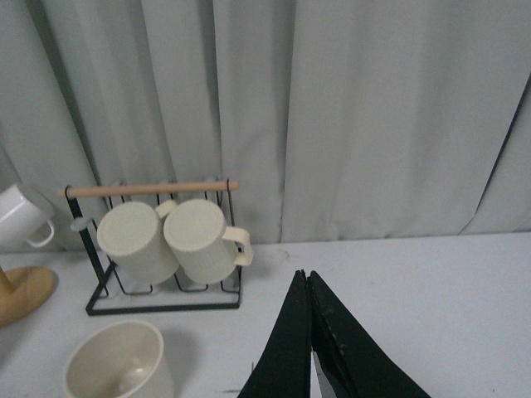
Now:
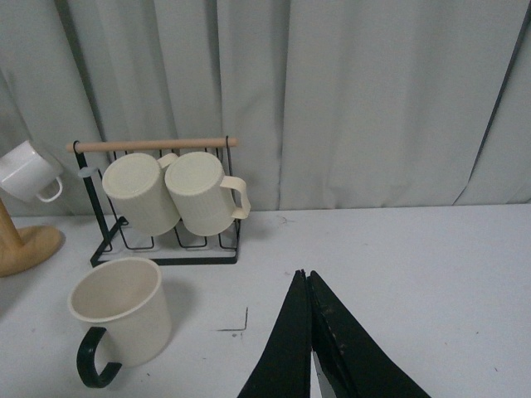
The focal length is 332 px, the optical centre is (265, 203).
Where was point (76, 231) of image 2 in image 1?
[70, 271]
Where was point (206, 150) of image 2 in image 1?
[206, 195]
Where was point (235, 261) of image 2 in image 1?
[238, 306]
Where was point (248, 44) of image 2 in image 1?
[248, 82]
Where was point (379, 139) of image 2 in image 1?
[385, 174]
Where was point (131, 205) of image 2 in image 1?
[128, 259]
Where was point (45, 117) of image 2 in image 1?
[33, 158]
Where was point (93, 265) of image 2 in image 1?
[88, 315]
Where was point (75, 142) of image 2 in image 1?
[67, 187]
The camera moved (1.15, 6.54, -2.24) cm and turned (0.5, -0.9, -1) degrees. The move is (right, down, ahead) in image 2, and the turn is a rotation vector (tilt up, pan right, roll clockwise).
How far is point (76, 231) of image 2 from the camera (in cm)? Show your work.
In image 1: (70, 271)
Lens distortion: small
Corrected for the turn = (70, 271) rotated by (-0.5, 0.9, 1) degrees = (75, 270)
Parallax in y = 270 - 231 = 39 px
Pixels from centre = 270 - 203 = 67 px
Depth = (focal length · move down - pixels from centre · move ahead) / parallax = (332 · 6.54 - 67 · (-2.24)) / 39 = (2171.28 - (-150.08)) / 39 = 2321.36 / 39 = 59.5 cm
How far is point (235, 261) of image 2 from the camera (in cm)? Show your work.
In image 1: (238, 306)
Lens distortion: small
Corrected for the turn = (238, 306) rotated by (-0.5, 0.9, 1) degrees = (241, 309)
Parallax in y = 309 - 261 = 48 px
Pixels from centre = 309 - 203 = 106 px
Depth = (focal length · move down - pixels from centre · move ahead) / parallax = (332 · 6.54 - 106 · (-2.24)) / 48 = (2171.28 - (-237.44)) / 48 = 2408.72 / 48 = 50.2 cm
